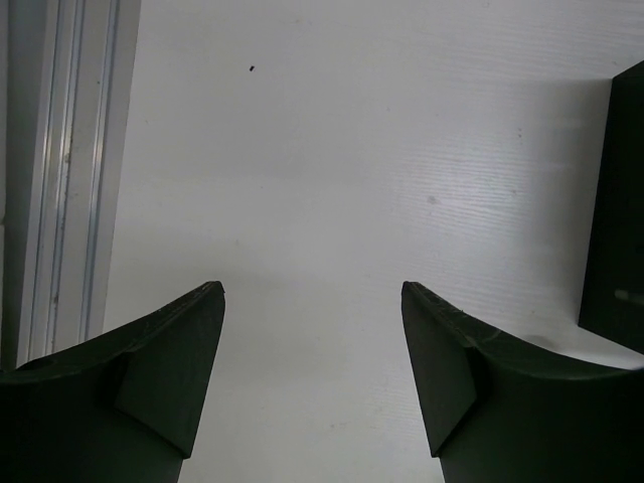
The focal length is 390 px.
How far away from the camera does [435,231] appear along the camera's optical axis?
11.87 inches

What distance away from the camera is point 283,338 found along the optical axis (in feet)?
1.025

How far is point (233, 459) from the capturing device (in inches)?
12.60

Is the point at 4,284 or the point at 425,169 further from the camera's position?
the point at 4,284

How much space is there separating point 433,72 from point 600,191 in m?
0.152

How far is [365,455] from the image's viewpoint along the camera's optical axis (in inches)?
12.32

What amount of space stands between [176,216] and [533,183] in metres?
0.278

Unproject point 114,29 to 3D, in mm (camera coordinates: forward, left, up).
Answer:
(325, 176, 182)

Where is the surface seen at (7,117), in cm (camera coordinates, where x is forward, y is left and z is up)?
(36.9, 30.1, 12.3)

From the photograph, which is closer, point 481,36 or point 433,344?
point 433,344

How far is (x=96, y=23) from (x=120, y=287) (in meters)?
0.221

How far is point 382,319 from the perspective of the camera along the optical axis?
30.7 centimetres

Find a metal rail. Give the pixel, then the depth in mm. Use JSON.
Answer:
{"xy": [60, 171], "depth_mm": 337}

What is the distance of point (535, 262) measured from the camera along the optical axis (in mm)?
298

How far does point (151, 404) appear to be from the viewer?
89mm

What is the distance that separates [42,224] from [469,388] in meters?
0.393

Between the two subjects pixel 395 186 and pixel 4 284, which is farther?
pixel 4 284

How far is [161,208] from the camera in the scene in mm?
314
